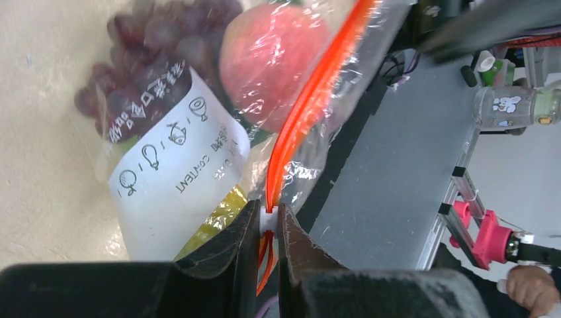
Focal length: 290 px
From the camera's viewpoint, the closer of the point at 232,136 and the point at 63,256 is the point at 232,136.
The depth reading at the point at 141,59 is 15cm.
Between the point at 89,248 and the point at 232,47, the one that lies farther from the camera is the point at 89,248.
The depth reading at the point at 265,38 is 14cm.
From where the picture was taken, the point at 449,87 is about 68cm away.
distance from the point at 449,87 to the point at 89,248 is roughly 75cm
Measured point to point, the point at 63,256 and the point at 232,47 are 24cm apart.
